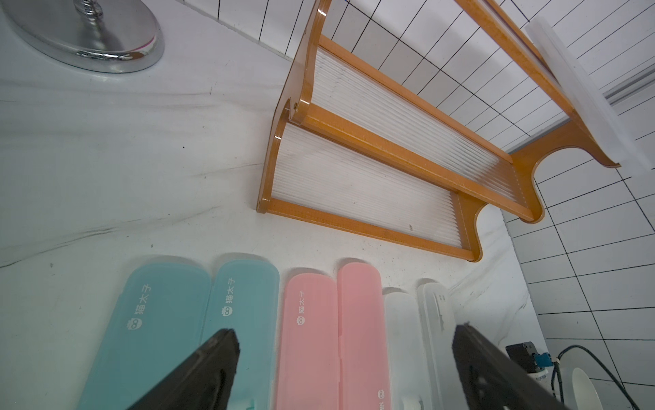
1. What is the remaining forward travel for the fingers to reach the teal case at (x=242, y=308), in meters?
0.120 meters
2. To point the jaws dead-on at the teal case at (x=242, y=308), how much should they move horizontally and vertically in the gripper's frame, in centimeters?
Left by 10.6 centimeters and down by 12.5 centimeters
